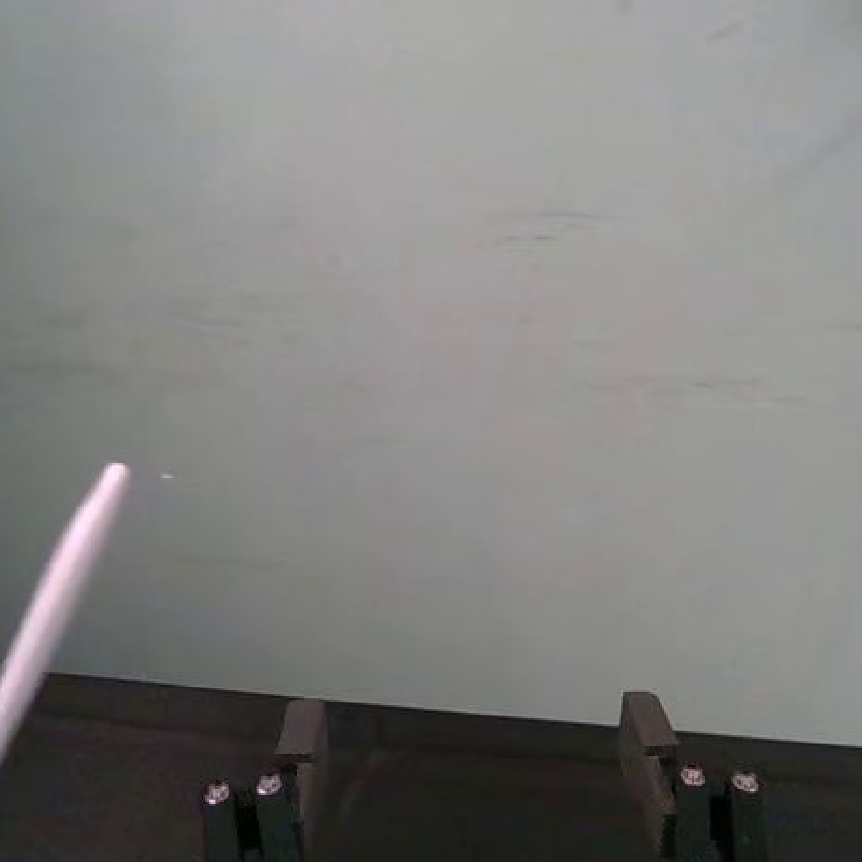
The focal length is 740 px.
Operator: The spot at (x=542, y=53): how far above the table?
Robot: 342 mm
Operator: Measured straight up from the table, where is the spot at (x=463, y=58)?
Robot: 341 mm
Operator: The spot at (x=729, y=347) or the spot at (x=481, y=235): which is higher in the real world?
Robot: the spot at (x=481, y=235)
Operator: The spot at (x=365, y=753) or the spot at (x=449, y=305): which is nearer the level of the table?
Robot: the spot at (x=365, y=753)
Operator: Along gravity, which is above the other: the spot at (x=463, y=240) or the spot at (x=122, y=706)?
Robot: the spot at (x=463, y=240)
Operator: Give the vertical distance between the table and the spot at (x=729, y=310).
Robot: 136 mm
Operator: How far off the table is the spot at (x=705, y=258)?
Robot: 179 mm
